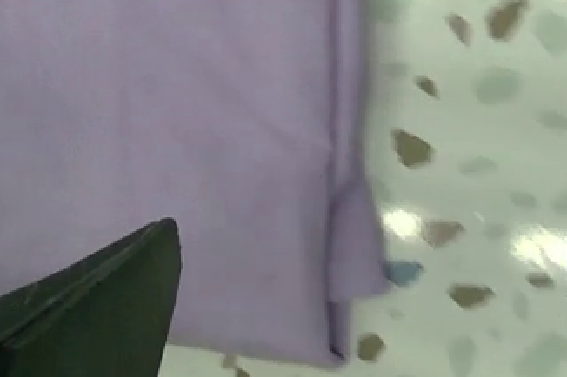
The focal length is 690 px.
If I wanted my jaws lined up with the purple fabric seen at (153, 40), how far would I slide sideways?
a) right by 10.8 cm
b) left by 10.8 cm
b
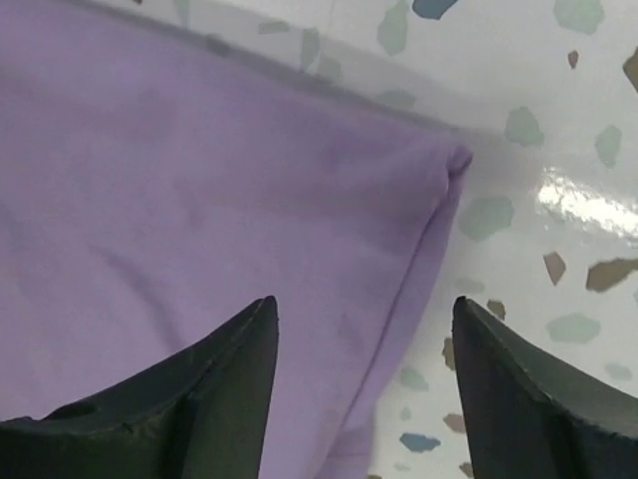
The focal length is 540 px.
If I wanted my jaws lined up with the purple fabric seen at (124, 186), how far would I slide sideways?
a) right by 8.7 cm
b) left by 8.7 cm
b
